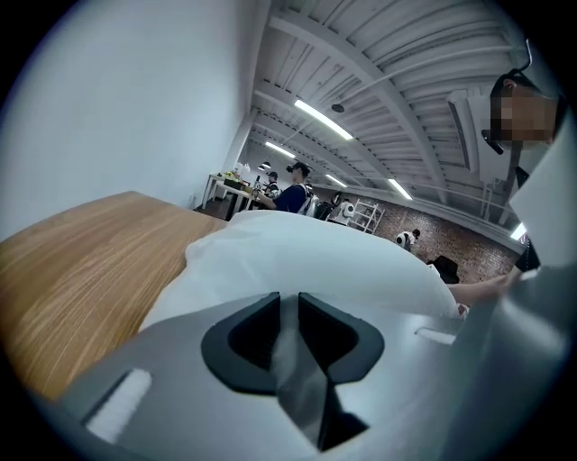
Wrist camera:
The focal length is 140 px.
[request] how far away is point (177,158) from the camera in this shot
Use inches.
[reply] approx. 40.2 in
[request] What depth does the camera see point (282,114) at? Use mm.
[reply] approx. 3154 mm
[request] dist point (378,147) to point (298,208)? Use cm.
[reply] approx. 312.6 cm
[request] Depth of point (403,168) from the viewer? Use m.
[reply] approx. 2.962 m
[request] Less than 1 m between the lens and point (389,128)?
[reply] nope
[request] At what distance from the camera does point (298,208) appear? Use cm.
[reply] approx. 147.0 cm
